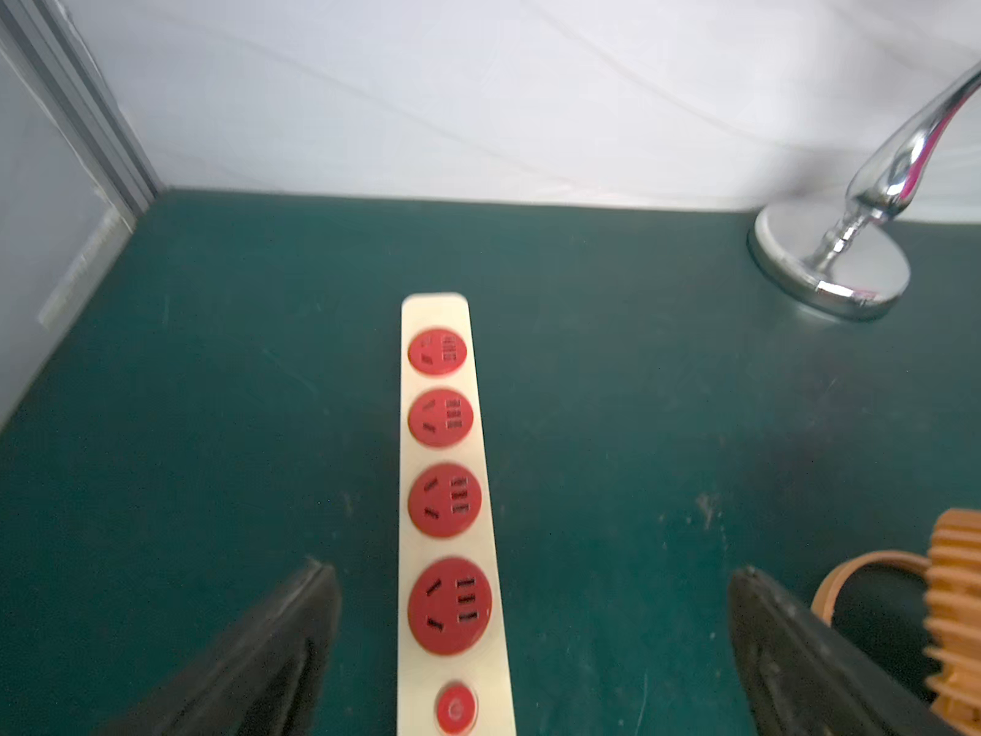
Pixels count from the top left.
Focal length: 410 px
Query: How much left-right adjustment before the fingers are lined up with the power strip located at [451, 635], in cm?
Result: From here, 3.4 cm left.
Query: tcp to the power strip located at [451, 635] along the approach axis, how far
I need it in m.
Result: That'd be 0.041 m.
